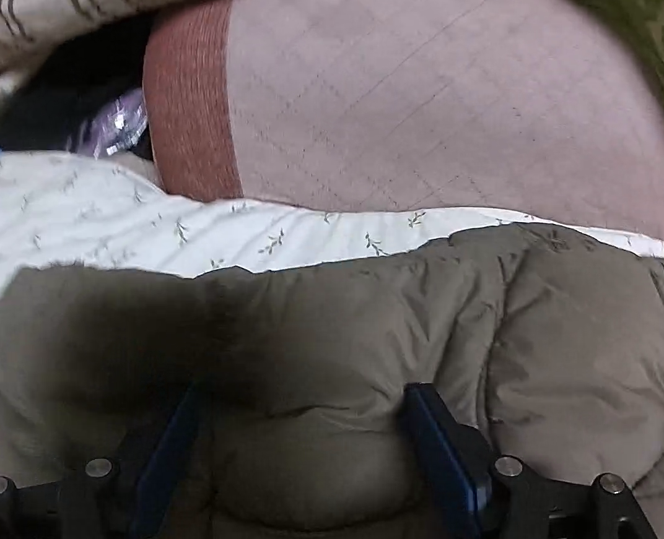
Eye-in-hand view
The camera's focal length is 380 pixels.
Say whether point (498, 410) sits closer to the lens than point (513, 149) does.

Yes

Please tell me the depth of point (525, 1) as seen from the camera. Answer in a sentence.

Looking through the camera, point (525, 1) is about 24.9cm away.

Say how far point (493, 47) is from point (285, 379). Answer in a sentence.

The estimated distance from point (285, 379) to point (493, 47) is 29.3cm.

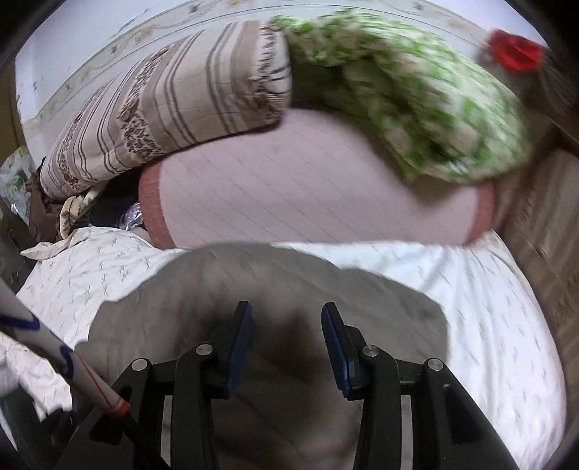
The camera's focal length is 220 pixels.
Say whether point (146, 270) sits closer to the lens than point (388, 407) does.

No

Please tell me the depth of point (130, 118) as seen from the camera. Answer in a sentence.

Looking through the camera, point (130, 118) is about 27.2cm away.

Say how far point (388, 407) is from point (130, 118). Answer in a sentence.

The estimated distance from point (130, 118) to point (388, 407) is 47.3cm.

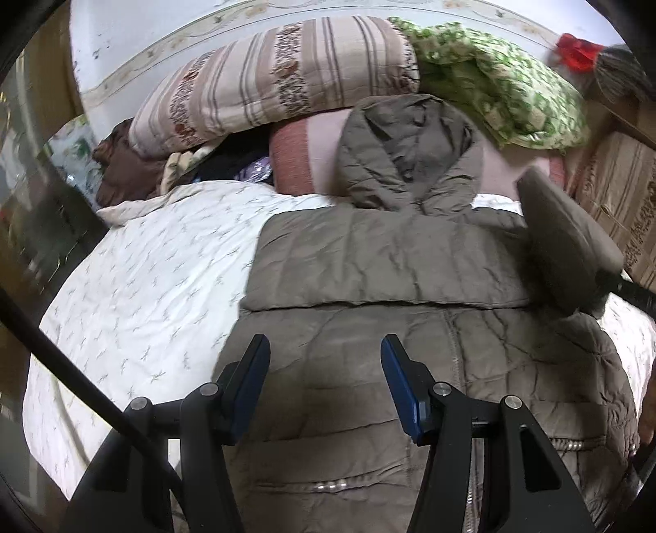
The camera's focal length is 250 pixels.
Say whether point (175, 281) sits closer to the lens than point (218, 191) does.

Yes

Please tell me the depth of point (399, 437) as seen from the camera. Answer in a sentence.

Looking through the camera, point (399, 437) is about 17.1cm away.

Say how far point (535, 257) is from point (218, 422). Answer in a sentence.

The estimated distance from point (218, 422) to point (535, 257) is 39.7cm.

